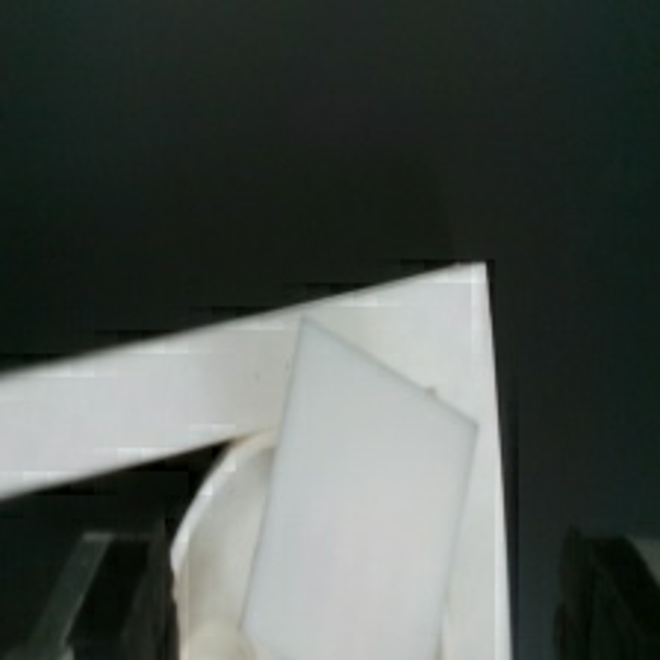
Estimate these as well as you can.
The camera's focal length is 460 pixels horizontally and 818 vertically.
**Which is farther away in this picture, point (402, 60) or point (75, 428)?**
It would be point (402, 60).

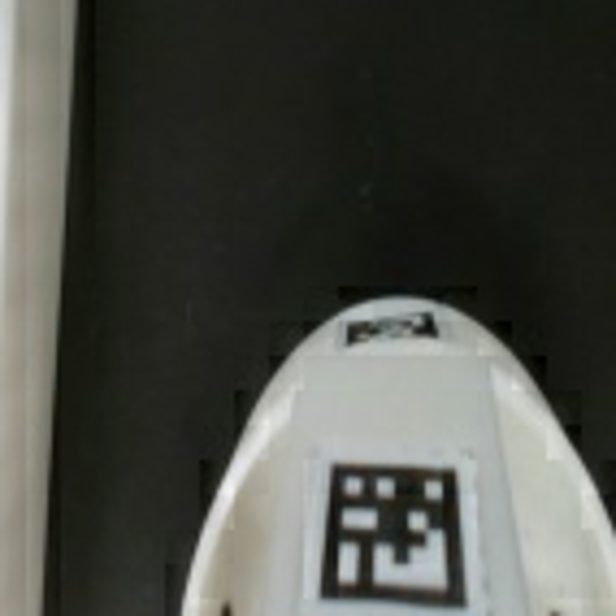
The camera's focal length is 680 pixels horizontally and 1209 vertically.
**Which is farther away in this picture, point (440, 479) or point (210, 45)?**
It would be point (210, 45).

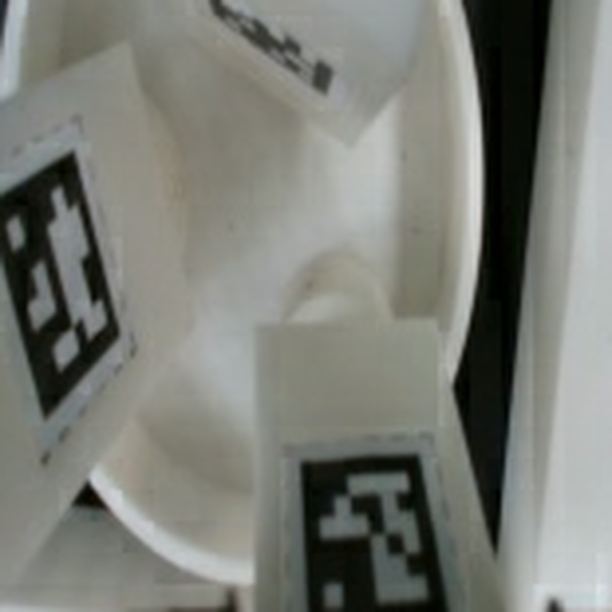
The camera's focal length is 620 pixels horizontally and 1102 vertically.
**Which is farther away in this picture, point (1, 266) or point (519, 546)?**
It would be point (519, 546).

